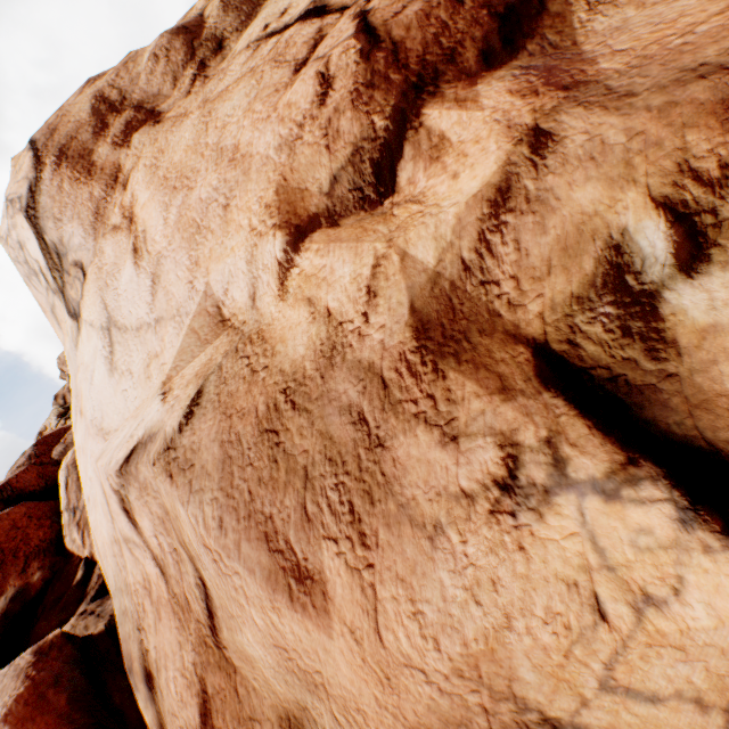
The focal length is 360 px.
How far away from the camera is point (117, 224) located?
5.77 metres

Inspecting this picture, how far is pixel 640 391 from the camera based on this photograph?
6.60 ft

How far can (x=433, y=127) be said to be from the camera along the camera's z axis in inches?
119

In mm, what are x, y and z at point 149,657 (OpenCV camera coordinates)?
(-2211, 3021, 3754)

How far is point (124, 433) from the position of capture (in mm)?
4242

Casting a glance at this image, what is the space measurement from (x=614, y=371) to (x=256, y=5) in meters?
8.89

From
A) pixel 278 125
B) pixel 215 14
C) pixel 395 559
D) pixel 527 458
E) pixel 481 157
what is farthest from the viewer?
pixel 215 14

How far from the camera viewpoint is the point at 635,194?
2.11 metres

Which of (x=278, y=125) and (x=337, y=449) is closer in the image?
(x=337, y=449)

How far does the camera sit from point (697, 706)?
5.30 ft

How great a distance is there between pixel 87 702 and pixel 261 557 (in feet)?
14.1

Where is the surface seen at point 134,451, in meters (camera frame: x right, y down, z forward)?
(-2.29, 0.87, 3.63)

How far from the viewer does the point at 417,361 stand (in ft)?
8.16

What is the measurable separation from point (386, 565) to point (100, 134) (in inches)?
353

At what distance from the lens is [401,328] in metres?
2.60

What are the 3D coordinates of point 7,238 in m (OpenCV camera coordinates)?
(-7.92, -2.79, 8.09)

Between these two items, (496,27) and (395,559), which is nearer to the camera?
(395,559)

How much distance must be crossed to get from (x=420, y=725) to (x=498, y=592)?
3.51ft

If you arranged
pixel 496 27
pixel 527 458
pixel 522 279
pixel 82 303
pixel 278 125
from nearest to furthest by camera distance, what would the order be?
1. pixel 527 458
2. pixel 522 279
3. pixel 496 27
4. pixel 278 125
5. pixel 82 303

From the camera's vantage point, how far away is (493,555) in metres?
1.99

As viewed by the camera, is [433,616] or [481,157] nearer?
[433,616]

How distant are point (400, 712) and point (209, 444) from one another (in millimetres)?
2267

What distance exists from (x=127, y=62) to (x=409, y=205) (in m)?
8.71
